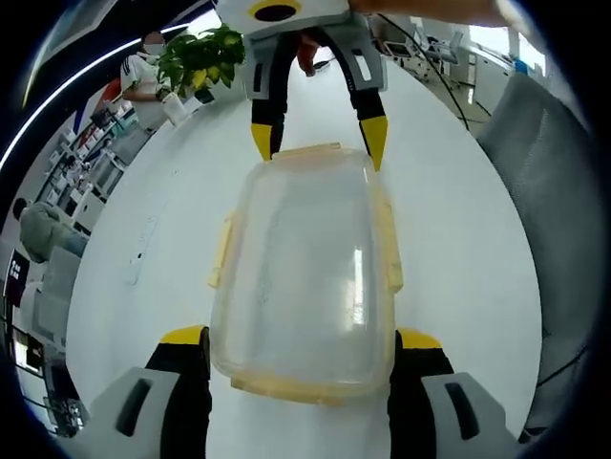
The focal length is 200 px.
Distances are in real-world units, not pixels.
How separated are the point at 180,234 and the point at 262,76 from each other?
24.4cm

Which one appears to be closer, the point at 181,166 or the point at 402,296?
the point at 402,296

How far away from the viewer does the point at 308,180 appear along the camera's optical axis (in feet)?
0.569

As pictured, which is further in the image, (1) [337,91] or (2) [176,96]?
(2) [176,96]

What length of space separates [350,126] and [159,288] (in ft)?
1.256

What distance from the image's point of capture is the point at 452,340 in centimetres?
11.9

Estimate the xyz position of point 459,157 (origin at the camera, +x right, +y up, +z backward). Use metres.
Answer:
(0.224, 0.113, -0.204)

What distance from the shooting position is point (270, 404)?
0.132 metres

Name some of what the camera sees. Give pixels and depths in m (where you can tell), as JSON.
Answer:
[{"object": "clear food container", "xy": [304, 277]}, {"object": "white counter", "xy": [458, 220], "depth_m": 0.168}, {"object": "latch", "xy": [392, 251], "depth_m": 0.110}]

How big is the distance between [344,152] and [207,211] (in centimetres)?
21.1

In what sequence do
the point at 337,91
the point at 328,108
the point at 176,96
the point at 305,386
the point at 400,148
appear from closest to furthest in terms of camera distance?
1. the point at 305,386
2. the point at 400,148
3. the point at 328,108
4. the point at 337,91
5. the point at 176,96

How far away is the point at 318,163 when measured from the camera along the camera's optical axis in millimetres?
169

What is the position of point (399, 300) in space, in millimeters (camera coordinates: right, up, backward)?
(84, -54, -153)

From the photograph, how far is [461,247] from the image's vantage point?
154 millimetres

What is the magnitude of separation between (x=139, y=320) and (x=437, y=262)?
39.1 cm

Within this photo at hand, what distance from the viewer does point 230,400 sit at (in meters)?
0.140

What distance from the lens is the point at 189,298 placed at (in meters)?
0.209

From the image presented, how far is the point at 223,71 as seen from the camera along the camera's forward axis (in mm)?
394
